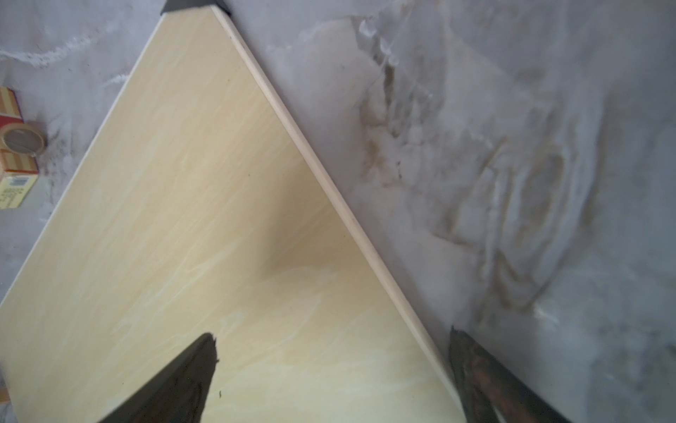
Say the move that gets the fingers lined up with the large pale board at (195, 237).
Pointing the fingers straight at the large pale board at (195, 237) calls for a shift of 0.085 metres left and 0.009 metres up.

I need the approach-axis distance from the fingertips to the large pale board at (195, 237).
Depth-wise, along the approach, the large pale board at (195, 237) lies in front of the fingers by 0.060 metres.

